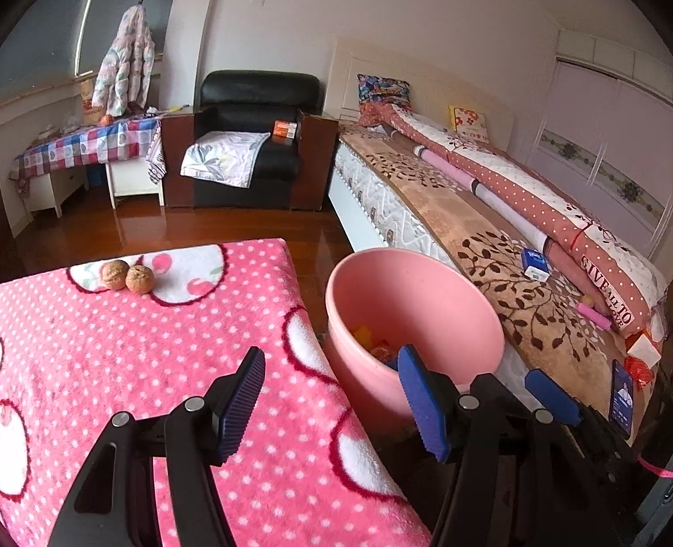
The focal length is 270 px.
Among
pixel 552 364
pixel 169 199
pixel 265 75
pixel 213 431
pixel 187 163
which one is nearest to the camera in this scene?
pixel 213 431

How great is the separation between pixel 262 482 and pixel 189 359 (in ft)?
0.432

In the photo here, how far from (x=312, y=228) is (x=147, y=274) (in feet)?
3.904

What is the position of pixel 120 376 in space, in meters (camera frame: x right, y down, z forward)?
(-0.205, 0.095, 0.183)

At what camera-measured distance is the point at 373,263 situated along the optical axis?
371mm

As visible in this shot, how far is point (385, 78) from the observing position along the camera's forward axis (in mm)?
1528

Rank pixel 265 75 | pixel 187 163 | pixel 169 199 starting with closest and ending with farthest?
pixel 187 163
pixel 169 199
pixel 265 75

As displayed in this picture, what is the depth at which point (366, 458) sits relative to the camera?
177 millimetres

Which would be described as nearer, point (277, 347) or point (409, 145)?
point (277, 347)

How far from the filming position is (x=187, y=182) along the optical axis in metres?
1.236

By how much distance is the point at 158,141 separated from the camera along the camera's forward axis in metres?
1.038

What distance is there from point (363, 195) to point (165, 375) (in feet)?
3.092

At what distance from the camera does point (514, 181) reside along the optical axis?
1.985 ft

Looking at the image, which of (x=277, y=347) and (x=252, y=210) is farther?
(x=252, y=210)

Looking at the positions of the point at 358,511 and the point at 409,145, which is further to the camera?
the point at 409,145

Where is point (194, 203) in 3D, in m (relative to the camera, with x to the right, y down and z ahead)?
(-0.784, -0.392, 1.328)

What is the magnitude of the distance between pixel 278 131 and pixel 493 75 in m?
1.947

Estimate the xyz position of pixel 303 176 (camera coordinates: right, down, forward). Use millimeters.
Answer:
(-172, -514, 1378)

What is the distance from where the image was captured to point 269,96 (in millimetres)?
1462

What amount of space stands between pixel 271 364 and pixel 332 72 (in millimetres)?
1926

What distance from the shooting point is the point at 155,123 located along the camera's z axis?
994mm

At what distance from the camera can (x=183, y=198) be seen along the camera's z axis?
4.240ft

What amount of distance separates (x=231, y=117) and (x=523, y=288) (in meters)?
1.728
